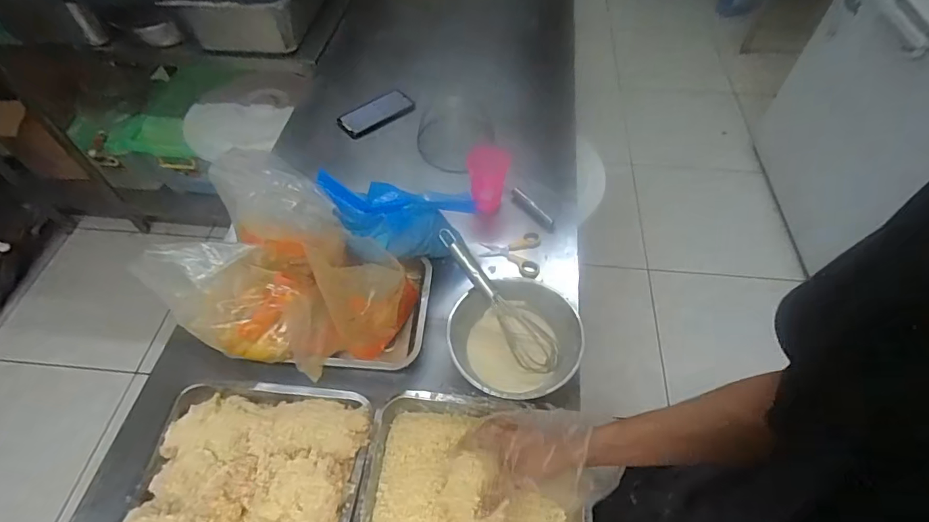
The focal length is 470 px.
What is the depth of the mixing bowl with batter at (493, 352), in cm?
70.8
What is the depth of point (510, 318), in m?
0.705
